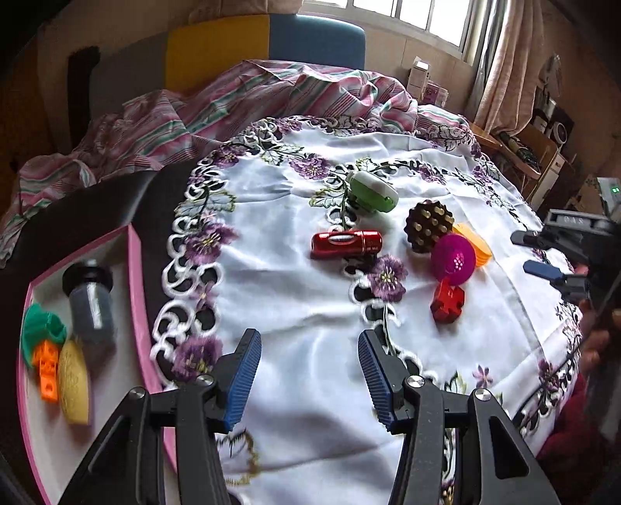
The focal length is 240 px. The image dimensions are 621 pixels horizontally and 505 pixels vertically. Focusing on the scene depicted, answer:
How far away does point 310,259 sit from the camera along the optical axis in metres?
0.236

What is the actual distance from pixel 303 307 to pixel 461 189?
1.308ft

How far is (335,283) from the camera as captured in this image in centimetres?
22.2

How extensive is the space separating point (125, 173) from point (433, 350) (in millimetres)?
590

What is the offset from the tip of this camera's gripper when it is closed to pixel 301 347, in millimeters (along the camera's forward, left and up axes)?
(49, 5, -24)

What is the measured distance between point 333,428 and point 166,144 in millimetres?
596

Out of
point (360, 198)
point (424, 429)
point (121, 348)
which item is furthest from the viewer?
point (360, 198)

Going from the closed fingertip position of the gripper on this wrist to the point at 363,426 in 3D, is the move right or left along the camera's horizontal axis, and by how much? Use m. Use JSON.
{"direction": "right", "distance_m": 0.039}

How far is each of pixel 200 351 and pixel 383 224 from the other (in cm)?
24.6

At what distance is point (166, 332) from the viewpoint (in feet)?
0.548

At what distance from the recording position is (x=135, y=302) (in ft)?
0.494

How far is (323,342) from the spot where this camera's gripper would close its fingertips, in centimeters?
6.0

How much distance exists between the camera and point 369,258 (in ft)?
0.816

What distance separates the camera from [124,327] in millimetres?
162

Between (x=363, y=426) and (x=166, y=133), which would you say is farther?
(x=166, y=133)

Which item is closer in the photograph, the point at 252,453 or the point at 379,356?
the point at 379,356

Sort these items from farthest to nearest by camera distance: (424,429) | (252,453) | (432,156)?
1. (432,156)
2. (252,453)
3. (424,429)

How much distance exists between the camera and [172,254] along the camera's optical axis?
21.8cm

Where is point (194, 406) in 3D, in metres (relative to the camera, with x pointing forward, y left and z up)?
(0.060, 0.036, -0.042)

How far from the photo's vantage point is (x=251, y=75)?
1.576 feet

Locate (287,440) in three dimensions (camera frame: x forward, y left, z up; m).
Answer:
(0.132, 0.014, -0.114)

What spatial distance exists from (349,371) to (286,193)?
0.224 metres

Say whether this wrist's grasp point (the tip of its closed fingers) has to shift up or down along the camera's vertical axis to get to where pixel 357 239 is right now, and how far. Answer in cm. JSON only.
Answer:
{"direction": "up", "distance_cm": 6.6}

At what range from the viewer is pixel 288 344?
0.590 ft

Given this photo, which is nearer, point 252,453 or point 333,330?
point 252,453

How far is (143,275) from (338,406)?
21.5 centimetres

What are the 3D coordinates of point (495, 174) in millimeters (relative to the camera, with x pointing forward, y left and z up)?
(449, -498, 260)
